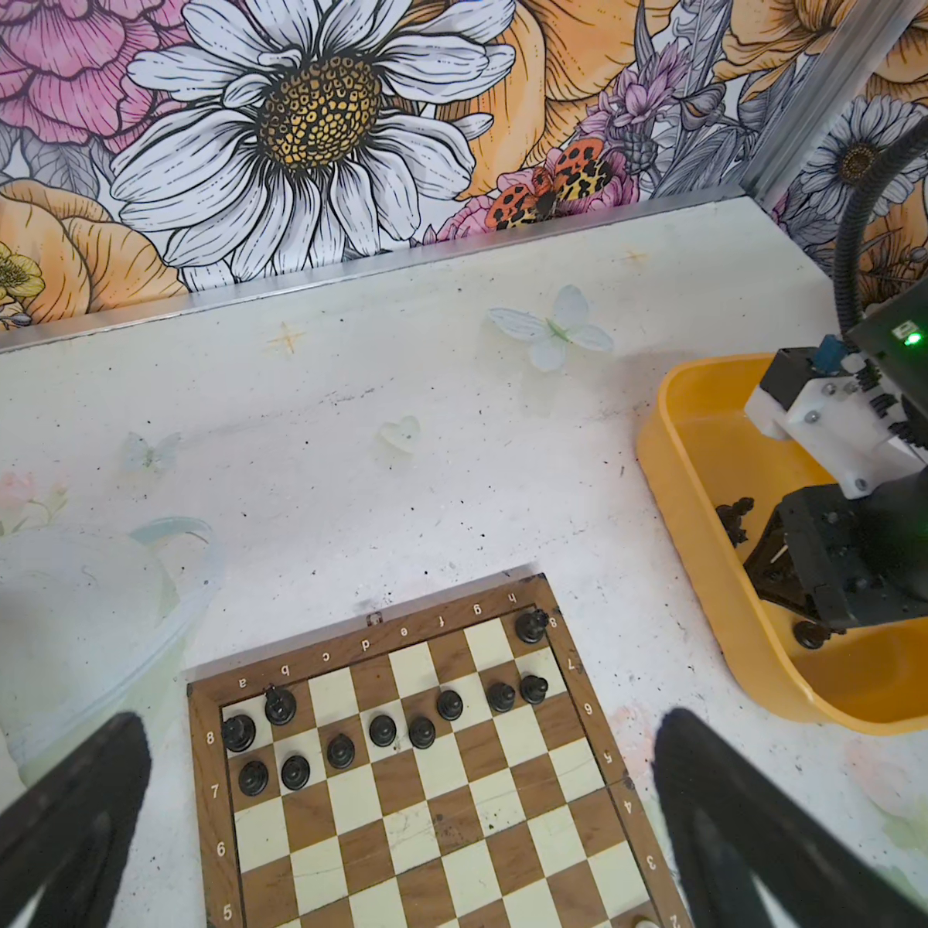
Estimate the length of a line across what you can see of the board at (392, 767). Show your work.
Actual span ≈ 24.4 cm
Edge pixels: (196, 782), (618, 750)
Apparent span = √((618 - 196)² + (782 - 750)²) = 423 px
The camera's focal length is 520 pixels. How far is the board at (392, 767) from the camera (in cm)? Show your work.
Depth = focal length · actual span / apparent span = 520 · 24.4 / 423 = 30.0 cm
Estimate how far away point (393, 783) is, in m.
0.296
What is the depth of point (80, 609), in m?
0.343
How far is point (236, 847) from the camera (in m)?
0.276
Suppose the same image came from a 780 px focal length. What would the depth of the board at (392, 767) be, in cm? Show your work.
Depth = focal length · actual span / apparent span = 780 · 24.4 / 423 = 45.0 cm
